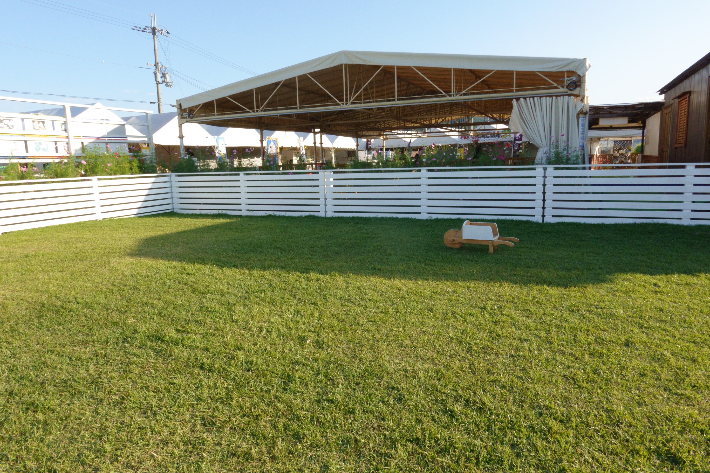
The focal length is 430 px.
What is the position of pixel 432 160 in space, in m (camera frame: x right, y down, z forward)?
(1.57, -1.55, 8.70)

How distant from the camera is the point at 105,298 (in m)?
3.87

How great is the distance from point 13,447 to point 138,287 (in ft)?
7.71

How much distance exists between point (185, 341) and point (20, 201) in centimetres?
717

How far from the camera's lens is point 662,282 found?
3.99m

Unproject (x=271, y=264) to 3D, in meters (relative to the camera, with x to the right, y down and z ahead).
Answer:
(-0.97, 0.33, 4.94)

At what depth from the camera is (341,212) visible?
8922 mm

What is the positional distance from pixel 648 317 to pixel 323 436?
2.65 m

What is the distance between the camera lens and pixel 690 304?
11.2 ft

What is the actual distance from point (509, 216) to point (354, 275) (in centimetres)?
438

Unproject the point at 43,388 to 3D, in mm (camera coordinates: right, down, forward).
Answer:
(-1778, 868, 2443)

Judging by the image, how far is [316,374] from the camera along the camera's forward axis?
8.29 feet

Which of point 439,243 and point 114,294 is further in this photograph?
point 439,243

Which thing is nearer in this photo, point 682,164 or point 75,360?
point 75,360

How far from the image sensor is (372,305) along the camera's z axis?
3.59 m

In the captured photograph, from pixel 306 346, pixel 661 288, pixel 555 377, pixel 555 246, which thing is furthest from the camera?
pixel 555 246

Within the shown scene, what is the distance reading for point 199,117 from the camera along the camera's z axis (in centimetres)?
1208

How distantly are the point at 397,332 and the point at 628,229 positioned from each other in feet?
17.1

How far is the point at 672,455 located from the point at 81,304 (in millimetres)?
4216

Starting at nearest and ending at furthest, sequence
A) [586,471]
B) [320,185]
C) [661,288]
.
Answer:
[586,471] < [661,288] < [320,185]

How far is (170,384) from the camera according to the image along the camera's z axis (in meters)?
2.46

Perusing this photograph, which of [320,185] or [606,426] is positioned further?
[320,185]

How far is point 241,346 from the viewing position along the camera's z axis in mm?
2900
